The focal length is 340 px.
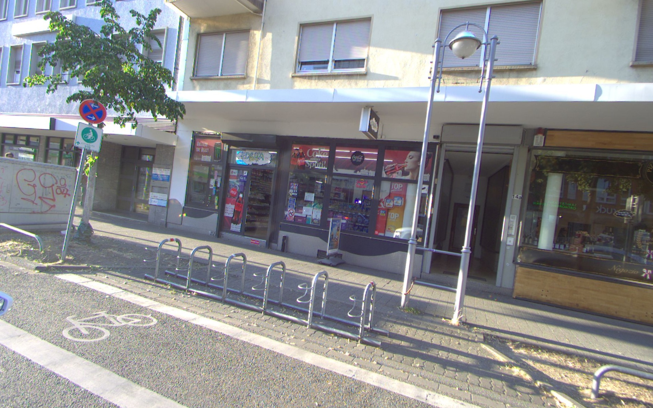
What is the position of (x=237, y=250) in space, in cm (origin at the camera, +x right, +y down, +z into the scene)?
(-247, 97, 915)

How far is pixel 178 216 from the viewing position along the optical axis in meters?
11.4

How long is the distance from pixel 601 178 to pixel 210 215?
34.4 ft

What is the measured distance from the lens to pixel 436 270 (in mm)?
8884

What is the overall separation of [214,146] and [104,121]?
4.90 meters

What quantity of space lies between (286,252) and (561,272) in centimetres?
669

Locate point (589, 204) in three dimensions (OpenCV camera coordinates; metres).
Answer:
(11.81, -0.37, 15.13)

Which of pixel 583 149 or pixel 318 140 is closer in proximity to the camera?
pixel 583 149

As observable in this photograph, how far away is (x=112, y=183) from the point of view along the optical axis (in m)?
13.8

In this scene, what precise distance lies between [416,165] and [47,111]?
1583 centimetres

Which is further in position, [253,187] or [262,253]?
[253,187]

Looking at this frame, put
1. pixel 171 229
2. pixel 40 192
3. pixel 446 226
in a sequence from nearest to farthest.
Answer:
pixel 40 192 < pixel 171 229 < pixel 446 226

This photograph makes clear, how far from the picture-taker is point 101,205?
1346 centimetres

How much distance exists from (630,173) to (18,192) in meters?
13.3

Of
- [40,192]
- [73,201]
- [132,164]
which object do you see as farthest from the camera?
[132,164]

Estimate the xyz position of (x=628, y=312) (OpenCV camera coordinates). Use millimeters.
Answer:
(5937, 1892, 6633)

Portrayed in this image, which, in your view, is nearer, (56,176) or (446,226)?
(56,176)

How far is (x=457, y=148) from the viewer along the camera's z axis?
8.01 metres

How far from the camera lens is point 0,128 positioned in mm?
12866

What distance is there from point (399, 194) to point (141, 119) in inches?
383

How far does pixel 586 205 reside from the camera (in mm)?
15220

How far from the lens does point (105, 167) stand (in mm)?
13420

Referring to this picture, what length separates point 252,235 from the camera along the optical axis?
11.5 metres
